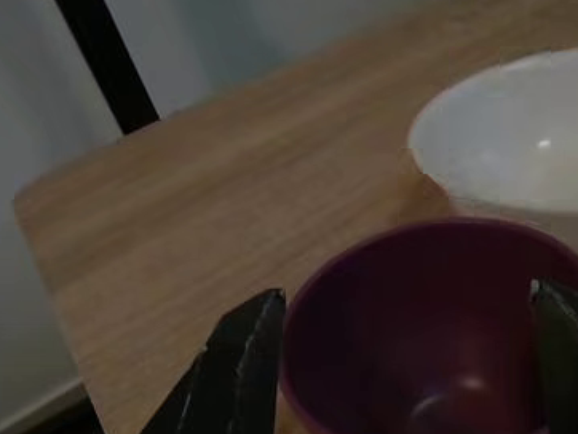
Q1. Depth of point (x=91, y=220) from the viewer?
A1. Approximately 43.7 cm.

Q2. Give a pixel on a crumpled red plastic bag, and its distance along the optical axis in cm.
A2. No crumpled red plastic bag visible.

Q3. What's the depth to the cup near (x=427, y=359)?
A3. Approximately 23.8 cm.

